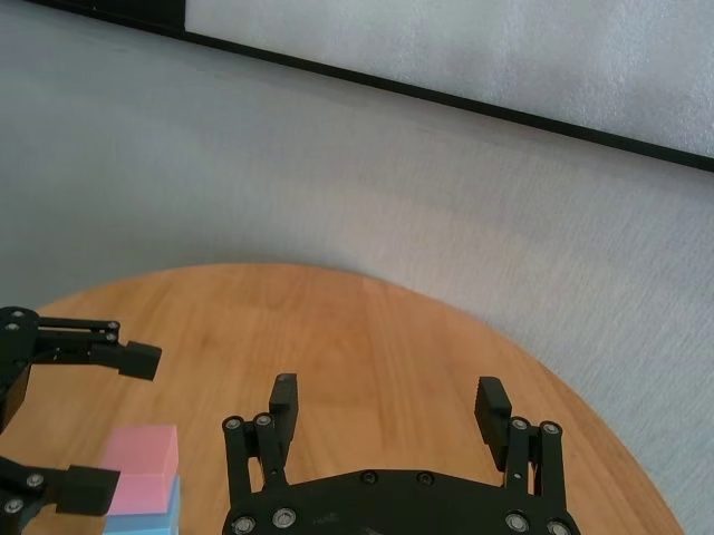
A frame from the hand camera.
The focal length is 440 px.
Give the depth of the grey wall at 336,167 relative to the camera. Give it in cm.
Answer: 57.4 cm
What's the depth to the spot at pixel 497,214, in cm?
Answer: 50.9 cm
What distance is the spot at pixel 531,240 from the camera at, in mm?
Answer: 503 mm
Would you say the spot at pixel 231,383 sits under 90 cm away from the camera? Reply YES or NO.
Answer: YES
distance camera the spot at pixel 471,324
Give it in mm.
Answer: 542 mm
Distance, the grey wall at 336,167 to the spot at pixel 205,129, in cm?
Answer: 21.5 cm
